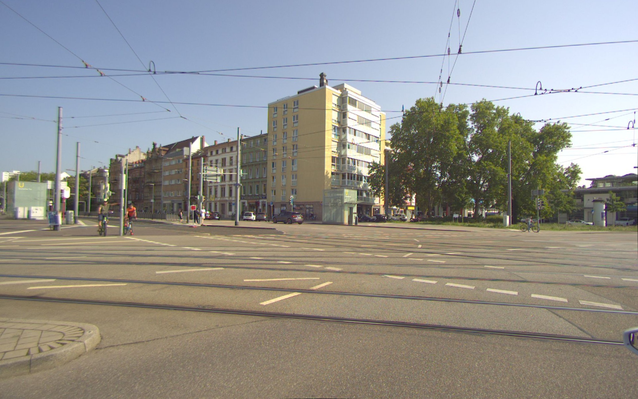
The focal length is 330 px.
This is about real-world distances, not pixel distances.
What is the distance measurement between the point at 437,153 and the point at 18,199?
53859mm

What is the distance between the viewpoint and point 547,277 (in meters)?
7.40

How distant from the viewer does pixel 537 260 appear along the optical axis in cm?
1007

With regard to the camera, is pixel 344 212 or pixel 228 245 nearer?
pixel 228 245

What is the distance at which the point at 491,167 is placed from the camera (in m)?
47.9

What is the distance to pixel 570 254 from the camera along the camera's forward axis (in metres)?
12.1

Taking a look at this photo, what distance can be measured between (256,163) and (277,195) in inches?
389

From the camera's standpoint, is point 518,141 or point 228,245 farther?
point 518,141

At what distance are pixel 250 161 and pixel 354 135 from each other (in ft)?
77.8

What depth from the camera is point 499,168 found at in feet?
157

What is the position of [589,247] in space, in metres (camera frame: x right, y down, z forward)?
(12.07, 1.96, 14.73)

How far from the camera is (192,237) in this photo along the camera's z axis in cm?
1581

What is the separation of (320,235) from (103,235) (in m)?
11.2

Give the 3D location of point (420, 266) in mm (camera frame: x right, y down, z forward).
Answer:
(2608, 1620, 8596)

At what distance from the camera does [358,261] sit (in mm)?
9425

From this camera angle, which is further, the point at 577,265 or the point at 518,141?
the point at 518,141

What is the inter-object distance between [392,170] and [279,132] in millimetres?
23856

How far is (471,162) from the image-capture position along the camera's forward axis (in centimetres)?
6165

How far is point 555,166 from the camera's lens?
182ft

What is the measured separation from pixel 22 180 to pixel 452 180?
207 feet

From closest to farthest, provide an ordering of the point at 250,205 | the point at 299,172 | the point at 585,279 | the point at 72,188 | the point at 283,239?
the point at 585,279 → the point at 283,239 → the point at 72,188 → the point at 299,172 → the point at 250,205

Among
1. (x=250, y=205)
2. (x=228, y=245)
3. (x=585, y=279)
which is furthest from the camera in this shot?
(x=250, y=205)

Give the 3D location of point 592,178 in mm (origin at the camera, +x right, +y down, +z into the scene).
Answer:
(63483, -5343, 76499)
